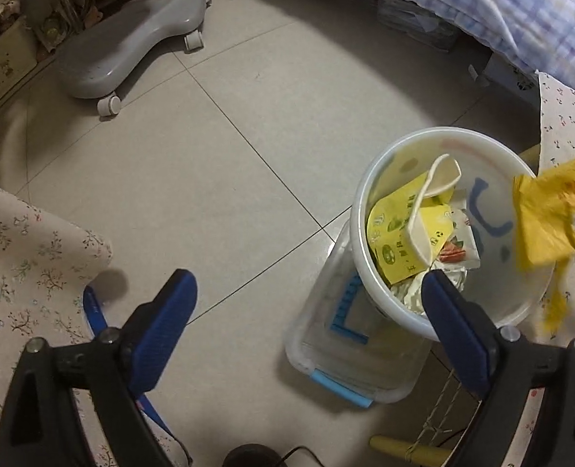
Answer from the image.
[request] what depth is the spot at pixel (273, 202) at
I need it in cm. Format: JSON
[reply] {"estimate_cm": 55.6}
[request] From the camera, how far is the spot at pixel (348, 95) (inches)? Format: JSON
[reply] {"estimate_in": 25.3}
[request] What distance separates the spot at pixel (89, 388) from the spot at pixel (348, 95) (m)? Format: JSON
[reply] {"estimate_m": 0.721}
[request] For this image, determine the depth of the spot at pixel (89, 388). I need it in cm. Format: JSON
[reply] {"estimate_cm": 5.4}
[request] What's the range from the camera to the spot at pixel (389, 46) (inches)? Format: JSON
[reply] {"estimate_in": 28.0}
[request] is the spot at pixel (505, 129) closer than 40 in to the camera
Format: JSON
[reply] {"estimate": true}
